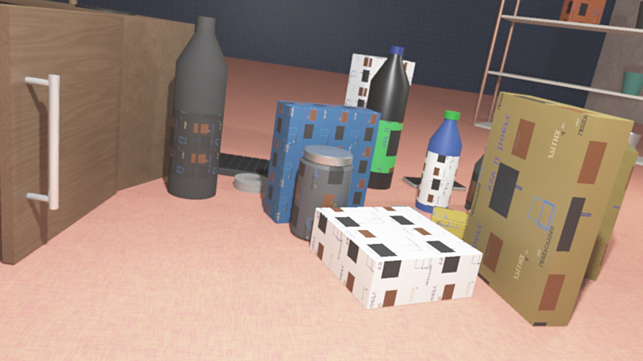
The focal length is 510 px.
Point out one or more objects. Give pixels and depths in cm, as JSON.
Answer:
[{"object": "box", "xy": [321, 131], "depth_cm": 82.8}, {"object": "jar", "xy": [320, 185], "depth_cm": 76.2}]

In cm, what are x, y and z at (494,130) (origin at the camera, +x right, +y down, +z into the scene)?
(25.7, -7.4, 75.0)

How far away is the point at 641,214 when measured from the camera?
127.6 centimetres

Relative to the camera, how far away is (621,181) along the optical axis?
774mm

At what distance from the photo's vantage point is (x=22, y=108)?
56.3cm

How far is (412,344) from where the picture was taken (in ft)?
1.85

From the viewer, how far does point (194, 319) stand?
21.53 inches

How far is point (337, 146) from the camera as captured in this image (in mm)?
853

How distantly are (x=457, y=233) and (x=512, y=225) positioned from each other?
21.8cm

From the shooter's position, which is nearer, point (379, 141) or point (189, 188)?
point (189, 188)

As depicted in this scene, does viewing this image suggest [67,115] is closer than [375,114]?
Yes

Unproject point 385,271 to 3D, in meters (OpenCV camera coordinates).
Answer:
(0.078, 0.111, 0.614)

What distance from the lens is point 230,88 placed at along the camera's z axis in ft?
7.88

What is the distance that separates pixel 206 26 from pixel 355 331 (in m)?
0.56

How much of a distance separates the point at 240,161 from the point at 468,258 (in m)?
0.61

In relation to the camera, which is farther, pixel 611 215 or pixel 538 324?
pixel 611 215

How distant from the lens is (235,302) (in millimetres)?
591

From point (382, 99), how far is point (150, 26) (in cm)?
48.3
